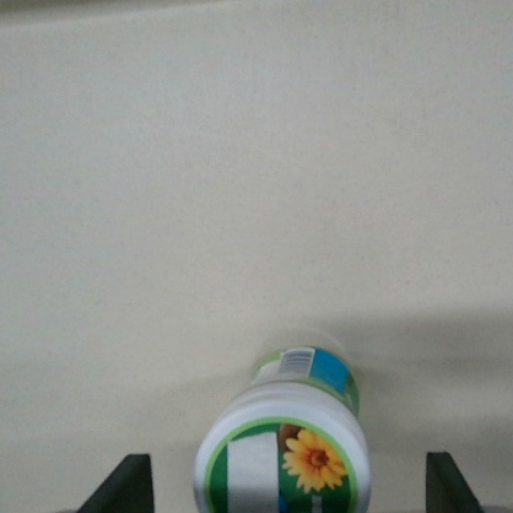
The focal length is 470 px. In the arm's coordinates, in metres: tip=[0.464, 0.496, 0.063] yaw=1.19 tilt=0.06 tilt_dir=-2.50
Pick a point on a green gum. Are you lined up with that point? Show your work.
Green gum: at (286, 492)
Spot straight below the gripper: (291, 457)
Gap right in the picture ≈ -0.001 m
Gap up in the picture ≈ -0.007 m
Picture right, in the arm's axes = (cos(yaw), sin(yaw)) = (cos(1.19), sin(1.19)) = (0.372, 0.928)
Picture up, in the arm's axes = (-sin(yaw), cos(yaw)) = (-0.928, 0.372)
Move = gap right · picture right + gap up · picture up = -0.001 · (0.372, 0.928) + (-0.007) · (-0.928, 0.372) = (0.006, -0.004) m
Target = tip + move = (0.464, 0.496) + (0.006, -0.004) = (0.470, 0.492) m
Length of the move = √(0.006² + (-0.004)²) = 0.007 m
Lined up (within 0.02 m)? 0.007 < 0.02, so yes
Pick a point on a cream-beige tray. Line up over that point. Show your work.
Cream-beige tray: at (291, 184)
Spot straight below the gripper: (291, 457)
Gap right in the picture ≈ -0.005 m
Gap up in the picture ≈ 0.097 m
Picture right, in the arm's axes = (cos(yaw), sin(yaw)) = (cos(1.19), sin(1.19)) = (0.372, 0.928)
Picture up, in the arm's axes = (-sin(yaw), cos(yaw)) = (-0.928, 0.372)
Move = gap right · picture right + gap up · picture up = -0.005 · (0.372, 0.928) + 0.097 · (-0.928, 0.372) = (-0.092, 0.031) m
Target = tip + move = (0.464, 0.496) + (-0.092, 0.031) = (0.372, 0.527) m
Length of the move = √((-0.092)² + 0.031²) = 0.097 m
Already lined up (within 0.02 m)? 0.097 ≥ 0.02, so no
